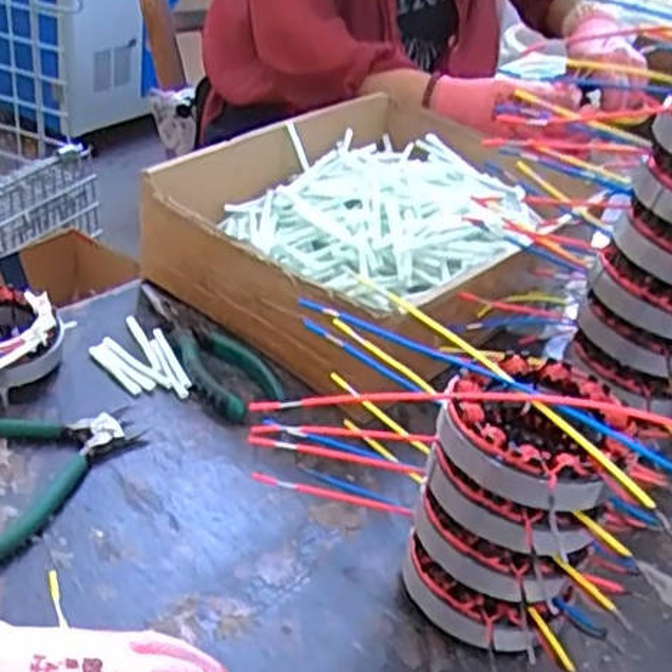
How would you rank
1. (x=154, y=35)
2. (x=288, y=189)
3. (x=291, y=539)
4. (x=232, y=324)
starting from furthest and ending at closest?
(x=154, y=35)
(x=288, y=189)
(x=232, y=324)
(x=291, y=539)

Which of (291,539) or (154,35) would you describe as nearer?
(291,539)

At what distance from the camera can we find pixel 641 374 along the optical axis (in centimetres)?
56.5

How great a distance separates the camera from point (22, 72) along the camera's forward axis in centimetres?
131.4

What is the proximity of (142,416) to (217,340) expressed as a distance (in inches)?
3.79

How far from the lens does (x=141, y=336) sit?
60.7 cm

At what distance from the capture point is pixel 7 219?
1263mm

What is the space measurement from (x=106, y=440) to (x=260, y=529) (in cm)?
11.1

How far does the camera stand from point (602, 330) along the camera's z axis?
1.843 feet

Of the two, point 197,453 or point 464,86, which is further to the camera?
point 464,86

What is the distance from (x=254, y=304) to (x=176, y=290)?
0.305 feet

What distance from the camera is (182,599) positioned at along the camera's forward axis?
1.402 ft

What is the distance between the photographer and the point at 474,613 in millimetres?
423

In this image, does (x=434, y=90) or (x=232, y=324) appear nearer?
(x=232, y=324)

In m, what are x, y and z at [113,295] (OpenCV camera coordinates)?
(-0.171, -0.031, 0.633)

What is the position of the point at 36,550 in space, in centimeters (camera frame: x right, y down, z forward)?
(-16.2, 11.6, 43.3)

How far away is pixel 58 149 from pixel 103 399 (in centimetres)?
89.0

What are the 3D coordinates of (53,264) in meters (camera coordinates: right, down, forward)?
(-0.441, -0.112, 1.284)

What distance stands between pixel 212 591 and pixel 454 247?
0.354 m

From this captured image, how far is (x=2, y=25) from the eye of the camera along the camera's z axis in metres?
1.319

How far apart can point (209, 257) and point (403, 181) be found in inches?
7.67

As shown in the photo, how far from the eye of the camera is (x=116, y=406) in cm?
53.4

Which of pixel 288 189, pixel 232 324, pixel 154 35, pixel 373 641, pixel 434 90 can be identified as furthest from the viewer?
pixel 154 35
